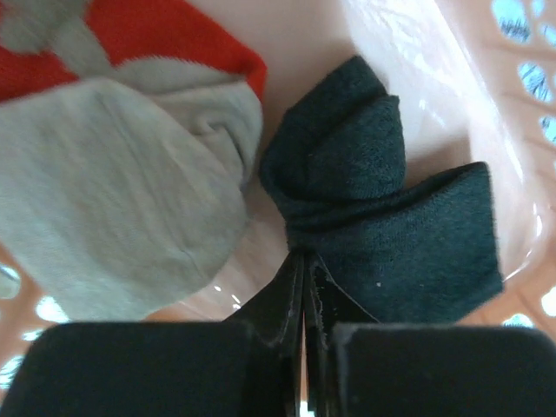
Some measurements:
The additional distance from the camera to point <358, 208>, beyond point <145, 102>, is 0.03 m.
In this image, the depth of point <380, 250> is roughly 0.14 m.
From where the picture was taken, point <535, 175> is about 0.16 m away.
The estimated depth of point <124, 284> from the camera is 0.12 m.
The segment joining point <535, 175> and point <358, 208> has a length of 0.09 m.
